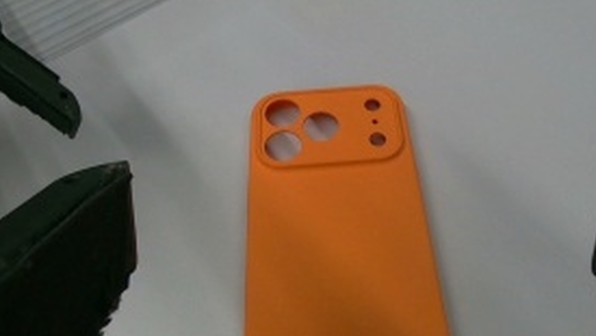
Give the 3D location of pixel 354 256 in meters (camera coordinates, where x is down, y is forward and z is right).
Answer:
(0.035, 0.188, 0.023)

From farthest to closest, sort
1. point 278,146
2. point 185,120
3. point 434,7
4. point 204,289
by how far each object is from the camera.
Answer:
point 434,7, point 185,120, point 278,146, point 204,289

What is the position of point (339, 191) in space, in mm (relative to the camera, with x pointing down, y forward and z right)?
(10, 204, 18)

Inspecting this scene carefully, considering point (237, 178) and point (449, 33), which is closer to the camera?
point (237, 178)

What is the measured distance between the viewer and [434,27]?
26.7 centimetres

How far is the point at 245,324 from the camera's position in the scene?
0.593 feet

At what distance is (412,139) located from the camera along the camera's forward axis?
0.748 ft

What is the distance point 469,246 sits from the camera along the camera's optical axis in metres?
0.20

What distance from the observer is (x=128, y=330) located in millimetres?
195

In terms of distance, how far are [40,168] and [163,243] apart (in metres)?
0.09

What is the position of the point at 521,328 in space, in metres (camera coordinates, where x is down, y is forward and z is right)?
(0.061, 0.178, 0.085)

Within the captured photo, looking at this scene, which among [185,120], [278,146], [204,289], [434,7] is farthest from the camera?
[434,7]

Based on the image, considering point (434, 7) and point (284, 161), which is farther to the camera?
point (434, 7)

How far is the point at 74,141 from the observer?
0.825ft

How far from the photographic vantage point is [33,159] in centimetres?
24.8

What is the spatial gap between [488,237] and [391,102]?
0.07 m

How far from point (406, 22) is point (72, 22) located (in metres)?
0.21

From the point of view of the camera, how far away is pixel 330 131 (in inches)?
8.82

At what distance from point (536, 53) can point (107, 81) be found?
24.2 cm

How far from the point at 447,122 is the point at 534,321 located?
0.10 meters

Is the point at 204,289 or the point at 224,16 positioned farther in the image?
the point at 224,16

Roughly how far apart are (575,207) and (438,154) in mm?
62

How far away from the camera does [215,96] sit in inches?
10.10
